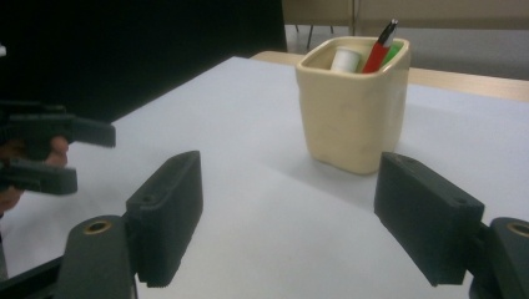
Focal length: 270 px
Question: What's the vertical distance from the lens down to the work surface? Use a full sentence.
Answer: The lens's height over the work surface is 20.9 centimeters.

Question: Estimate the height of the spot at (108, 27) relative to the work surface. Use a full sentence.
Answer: Measured up from the work surface, the spot at (108, 27) is at 12.9 centimeters.

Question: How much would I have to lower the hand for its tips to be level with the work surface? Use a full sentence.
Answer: The fingertips are 13.3 centimeters off the work surface.

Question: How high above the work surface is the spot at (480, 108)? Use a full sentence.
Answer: Relative to the work surface, the height of the spot at (480, 108) is 0.0 centimeters.

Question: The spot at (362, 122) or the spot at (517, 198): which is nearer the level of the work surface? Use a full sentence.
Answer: Of the spot at (362, 122) and the spot at (517, 198), the spot at (517, 198) is lower.

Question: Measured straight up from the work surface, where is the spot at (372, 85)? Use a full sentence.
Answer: The spot at (372, 85) is 10.4 centimeters above the work surface.

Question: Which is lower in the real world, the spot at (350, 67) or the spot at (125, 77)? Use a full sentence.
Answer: The one that's lower is the spot at (125, 77).

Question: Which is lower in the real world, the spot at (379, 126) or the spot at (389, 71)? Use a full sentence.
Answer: Of the spot at (379, 126) and the spot at (389, 71), the spot at (379, 126) is lower.

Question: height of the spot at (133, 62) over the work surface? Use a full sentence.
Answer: Measured up from the work surface, the spot at (133, 62) is at 5.2 centimeters.

